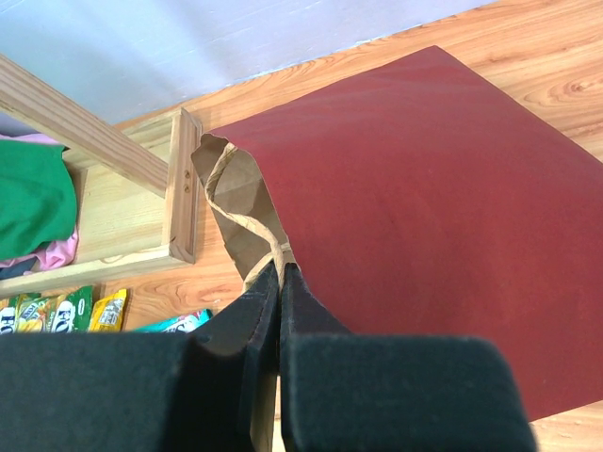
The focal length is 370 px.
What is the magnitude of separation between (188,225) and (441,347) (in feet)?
1.683

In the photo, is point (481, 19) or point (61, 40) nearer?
point (481, 19)

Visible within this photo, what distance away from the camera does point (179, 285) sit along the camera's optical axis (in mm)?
514

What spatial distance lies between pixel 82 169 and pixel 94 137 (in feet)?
1.019

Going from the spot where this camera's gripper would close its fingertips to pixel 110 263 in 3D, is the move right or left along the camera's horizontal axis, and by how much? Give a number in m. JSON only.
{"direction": "left", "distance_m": 0.256}

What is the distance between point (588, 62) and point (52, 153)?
80.1 cm

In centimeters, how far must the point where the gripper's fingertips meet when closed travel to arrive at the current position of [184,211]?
39.8

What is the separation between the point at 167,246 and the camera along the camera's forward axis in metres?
0.475

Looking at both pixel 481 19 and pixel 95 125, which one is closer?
pixel 95 125

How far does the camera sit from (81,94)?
624mm

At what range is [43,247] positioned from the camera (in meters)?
0.617

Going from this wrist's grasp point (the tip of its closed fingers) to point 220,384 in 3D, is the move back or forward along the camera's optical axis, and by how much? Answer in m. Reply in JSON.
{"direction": "back", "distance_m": 0.103}

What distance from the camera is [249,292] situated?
0.357ft

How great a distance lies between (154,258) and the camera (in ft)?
1.571

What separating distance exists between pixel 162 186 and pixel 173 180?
0.058 ft

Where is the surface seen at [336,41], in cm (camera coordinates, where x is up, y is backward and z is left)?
(26.0, -52.0, -5.4)

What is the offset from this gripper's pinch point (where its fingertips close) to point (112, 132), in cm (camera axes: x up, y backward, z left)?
(13.0, -28.9, 21.8)

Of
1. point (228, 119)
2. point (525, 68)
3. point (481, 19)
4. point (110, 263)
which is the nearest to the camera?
point (525, 68)

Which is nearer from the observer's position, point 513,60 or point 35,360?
point 35,360

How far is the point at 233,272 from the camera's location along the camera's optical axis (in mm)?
484

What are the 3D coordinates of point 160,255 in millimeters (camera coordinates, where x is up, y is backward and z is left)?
(-42, -475, 179)

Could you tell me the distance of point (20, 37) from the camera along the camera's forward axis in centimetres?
51.2

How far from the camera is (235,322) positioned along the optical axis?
85 mm

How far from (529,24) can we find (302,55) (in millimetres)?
291

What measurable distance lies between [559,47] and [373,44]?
8.71 inches

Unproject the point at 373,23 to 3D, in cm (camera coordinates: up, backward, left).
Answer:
(27.0, -49.0, -10.1)

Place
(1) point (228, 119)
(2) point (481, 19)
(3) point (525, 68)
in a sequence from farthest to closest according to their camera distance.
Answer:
(1) point (228, 119), (2) point (481, 19), (3) point (525, 68)
